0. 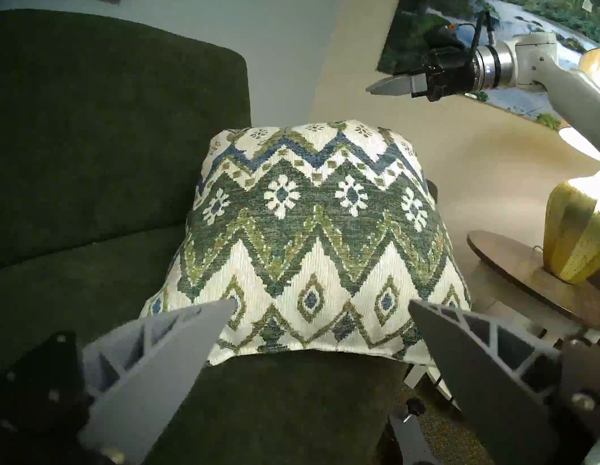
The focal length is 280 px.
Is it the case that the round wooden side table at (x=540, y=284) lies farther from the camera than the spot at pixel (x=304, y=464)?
yes
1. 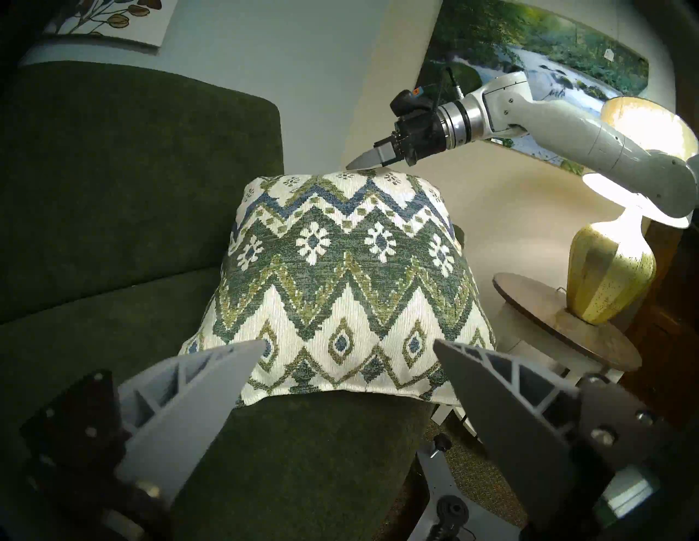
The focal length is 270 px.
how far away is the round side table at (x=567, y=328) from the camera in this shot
about 70.3 cm
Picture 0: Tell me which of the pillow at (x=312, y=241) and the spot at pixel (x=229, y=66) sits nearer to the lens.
the pillow at (x=312, y=241)
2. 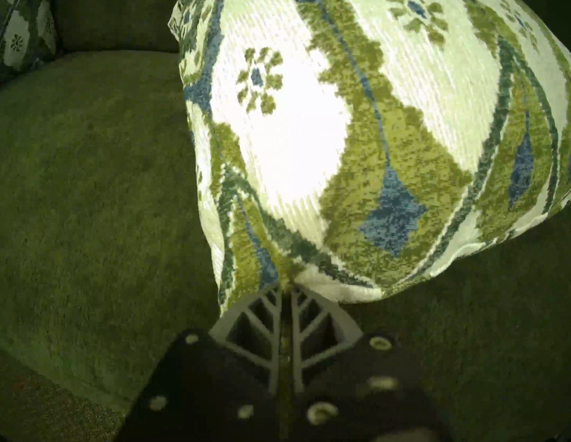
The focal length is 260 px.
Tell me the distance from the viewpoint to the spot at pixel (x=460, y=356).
about 19.0 cm
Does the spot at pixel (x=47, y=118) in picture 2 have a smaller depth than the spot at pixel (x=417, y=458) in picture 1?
yes
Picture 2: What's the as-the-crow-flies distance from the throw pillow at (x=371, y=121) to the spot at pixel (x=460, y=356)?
about 21.2 cm
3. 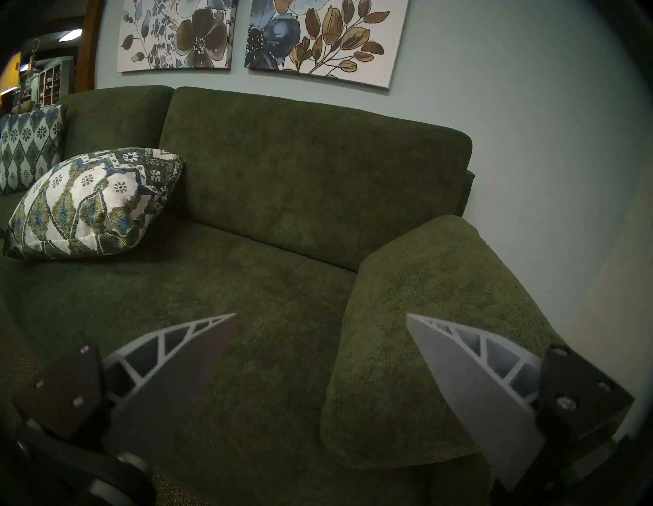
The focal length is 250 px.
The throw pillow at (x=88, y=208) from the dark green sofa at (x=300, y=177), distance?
about 50.4 cm
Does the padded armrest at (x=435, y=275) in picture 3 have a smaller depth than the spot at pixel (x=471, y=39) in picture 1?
yes
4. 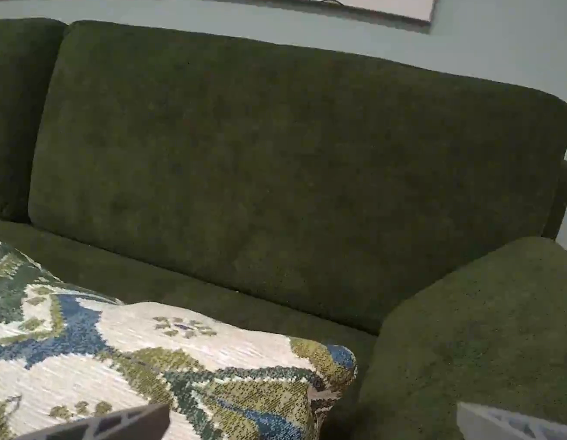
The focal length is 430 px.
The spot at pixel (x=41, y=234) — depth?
about 86.5 cm
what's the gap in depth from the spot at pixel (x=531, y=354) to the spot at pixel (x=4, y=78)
about 60.2 cm
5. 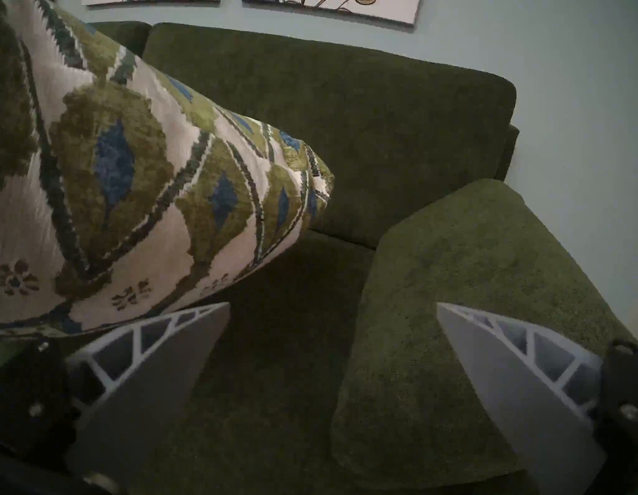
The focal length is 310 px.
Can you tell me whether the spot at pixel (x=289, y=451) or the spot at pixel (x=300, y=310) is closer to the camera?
the spot at pixel (x=289, y=451)
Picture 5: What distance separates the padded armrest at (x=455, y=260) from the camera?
about 35.1 cm
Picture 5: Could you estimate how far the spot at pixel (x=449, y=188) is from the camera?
about 61.6 cm
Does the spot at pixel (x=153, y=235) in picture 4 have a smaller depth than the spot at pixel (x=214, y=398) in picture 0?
no
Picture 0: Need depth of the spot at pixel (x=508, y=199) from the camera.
about 121.3 cm
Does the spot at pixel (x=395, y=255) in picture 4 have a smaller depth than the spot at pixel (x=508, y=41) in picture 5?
yes
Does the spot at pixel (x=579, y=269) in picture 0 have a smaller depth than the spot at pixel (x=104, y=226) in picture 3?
no
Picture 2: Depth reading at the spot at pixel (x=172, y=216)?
about 23.4 cm
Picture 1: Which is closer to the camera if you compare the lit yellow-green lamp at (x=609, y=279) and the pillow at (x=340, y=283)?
the pillow
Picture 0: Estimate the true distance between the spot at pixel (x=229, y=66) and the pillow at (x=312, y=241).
about 65.3 cm
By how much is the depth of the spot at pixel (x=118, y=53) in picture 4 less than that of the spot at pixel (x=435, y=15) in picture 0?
35.3 cm
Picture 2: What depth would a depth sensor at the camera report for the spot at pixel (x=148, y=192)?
about 24.6 cm
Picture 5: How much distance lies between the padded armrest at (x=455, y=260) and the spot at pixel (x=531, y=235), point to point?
about 9.6 cm
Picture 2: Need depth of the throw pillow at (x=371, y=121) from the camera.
about 9.2 cm
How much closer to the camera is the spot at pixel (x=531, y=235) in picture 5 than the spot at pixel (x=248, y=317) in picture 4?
34.8 cm
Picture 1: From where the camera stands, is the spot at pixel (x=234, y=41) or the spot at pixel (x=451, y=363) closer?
the spot at pixel (x=451, y=363)
